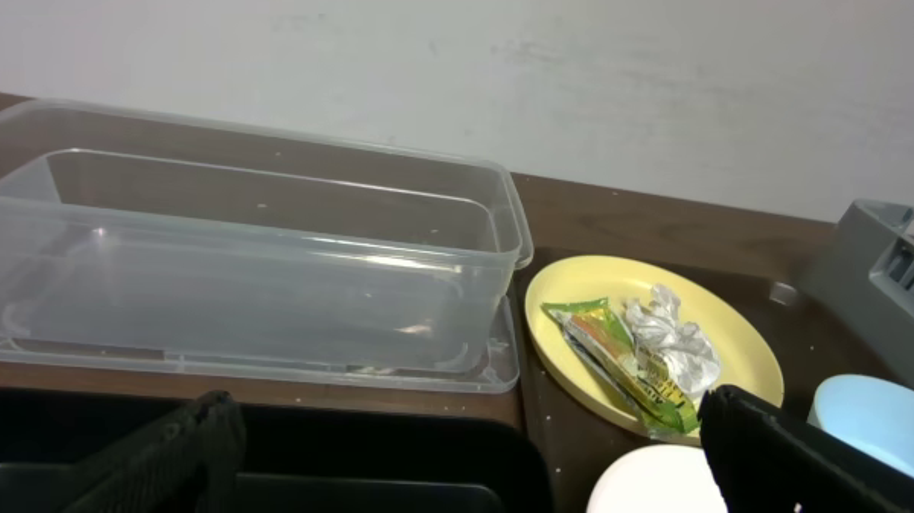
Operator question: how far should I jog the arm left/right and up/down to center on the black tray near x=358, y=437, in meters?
That's 0.053 metres to the left and 0.120 metres down.

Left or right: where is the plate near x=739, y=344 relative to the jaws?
Right, no doubt.

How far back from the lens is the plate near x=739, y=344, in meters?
0.372 metres.

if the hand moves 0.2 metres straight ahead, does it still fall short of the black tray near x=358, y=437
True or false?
False.

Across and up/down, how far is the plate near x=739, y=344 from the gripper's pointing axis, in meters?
The alignment correction needed for the plate near x=739, y=344 in gripper coordinates is 0.205 metres to the right and 0.163 metres down.

